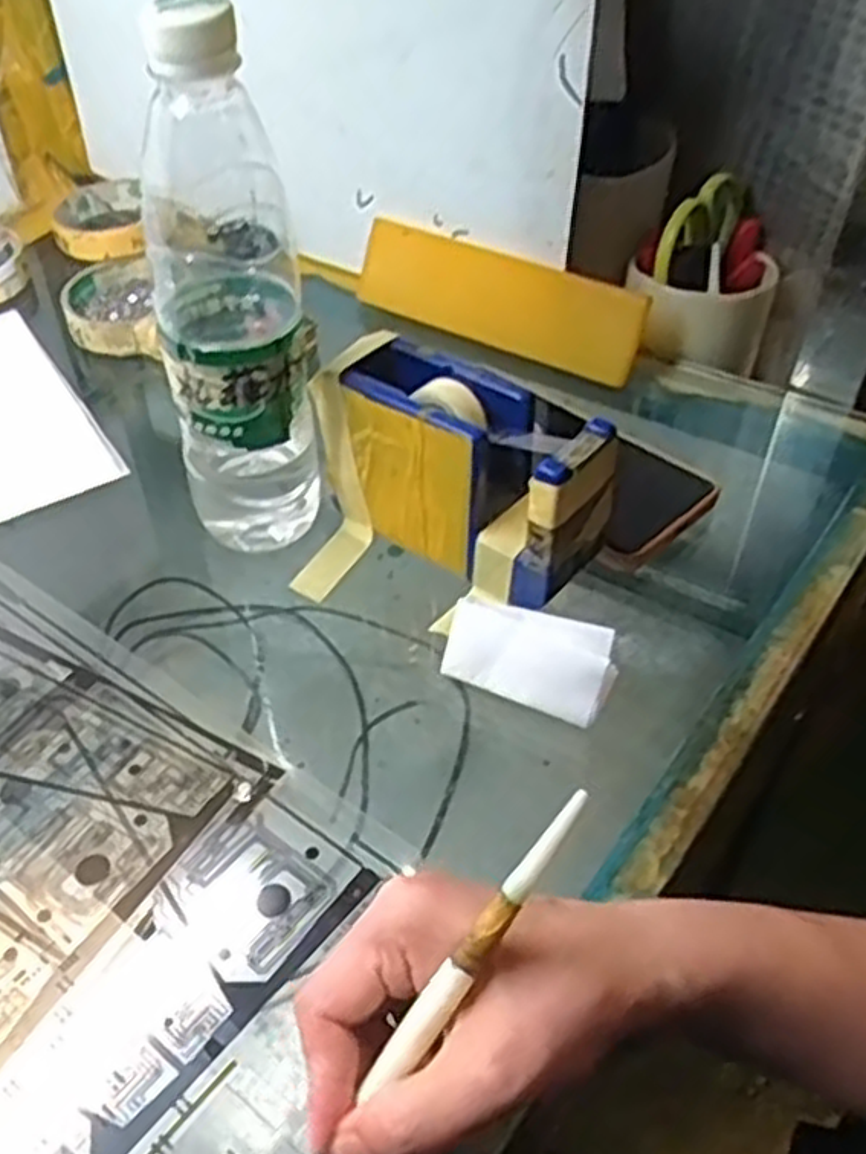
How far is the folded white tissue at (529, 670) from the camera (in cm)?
40.8
